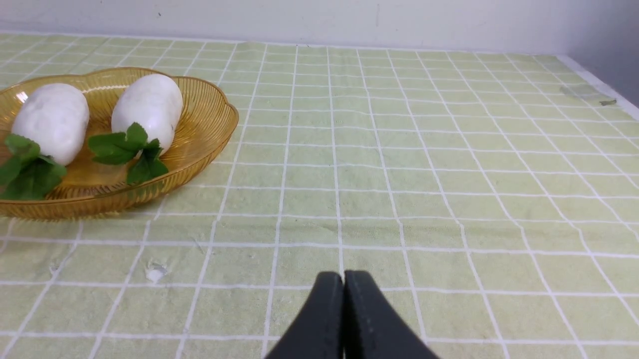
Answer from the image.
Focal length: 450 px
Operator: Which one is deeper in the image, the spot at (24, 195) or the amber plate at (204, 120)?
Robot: The amber plate at (204, 120).
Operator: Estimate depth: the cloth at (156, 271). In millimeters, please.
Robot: 311 millimeters.
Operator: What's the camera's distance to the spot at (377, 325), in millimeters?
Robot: 87 millimeters.
